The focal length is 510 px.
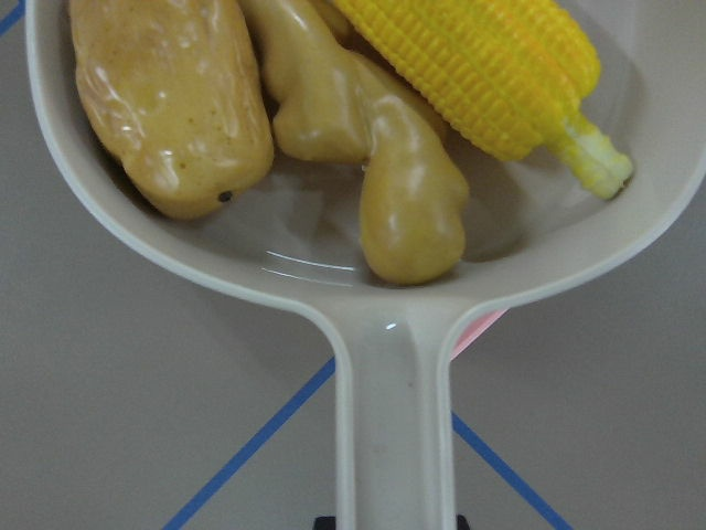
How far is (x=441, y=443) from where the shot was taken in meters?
0.125

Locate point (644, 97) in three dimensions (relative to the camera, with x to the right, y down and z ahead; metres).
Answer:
(0.105, -0.062, 0.185)

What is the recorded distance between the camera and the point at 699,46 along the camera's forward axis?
0.574ft

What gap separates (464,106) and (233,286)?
0.090 metres

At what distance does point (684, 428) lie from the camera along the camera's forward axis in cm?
41.4

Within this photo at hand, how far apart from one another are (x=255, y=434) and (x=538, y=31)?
35.3 centimetres

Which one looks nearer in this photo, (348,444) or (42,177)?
(348,444)

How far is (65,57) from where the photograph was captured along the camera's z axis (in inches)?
6.02

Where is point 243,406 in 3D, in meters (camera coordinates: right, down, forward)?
(-0.088, 0.110, 0.409)

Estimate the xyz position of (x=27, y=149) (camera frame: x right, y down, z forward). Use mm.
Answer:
(-267, -97, 418)

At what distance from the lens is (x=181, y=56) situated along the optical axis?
14.6 cm

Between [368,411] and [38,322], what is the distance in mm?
386

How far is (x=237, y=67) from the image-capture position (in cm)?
15.1

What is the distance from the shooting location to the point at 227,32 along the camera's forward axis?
0.150 m

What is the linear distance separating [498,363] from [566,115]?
0.288 m

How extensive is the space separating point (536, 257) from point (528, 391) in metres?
0.276

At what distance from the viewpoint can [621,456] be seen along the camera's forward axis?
1.355 feet

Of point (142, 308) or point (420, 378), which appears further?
point (142, 308)

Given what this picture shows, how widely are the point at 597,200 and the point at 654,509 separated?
0.357 meters

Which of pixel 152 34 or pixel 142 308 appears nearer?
pixel 152 34

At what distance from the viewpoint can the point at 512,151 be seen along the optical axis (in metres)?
0.168

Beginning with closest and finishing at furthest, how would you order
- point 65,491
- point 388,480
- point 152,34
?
point 388,480 → point 152,34 → point 65,491

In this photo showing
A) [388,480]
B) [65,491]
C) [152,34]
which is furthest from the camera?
[65,491]
